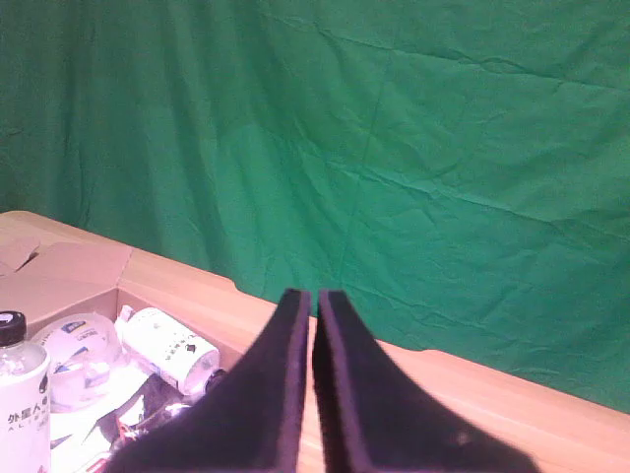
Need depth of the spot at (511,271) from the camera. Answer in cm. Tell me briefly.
The spot at (511,271) has a depth from the camera of 94.6 cm.

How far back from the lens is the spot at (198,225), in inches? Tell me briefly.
From the viewpoint of this photo, the spot at (198,225) is 48.4 in away.

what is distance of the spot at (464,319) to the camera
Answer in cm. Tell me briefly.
The spot at (464,319) appears at a camera distance of 101.3 cm.

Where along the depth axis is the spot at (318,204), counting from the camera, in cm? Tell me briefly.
From where the picture was taken, the spot at (318,204) is about 108.9 cm away.

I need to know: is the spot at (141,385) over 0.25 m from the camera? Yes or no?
Yes

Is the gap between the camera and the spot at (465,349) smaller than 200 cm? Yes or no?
Yes

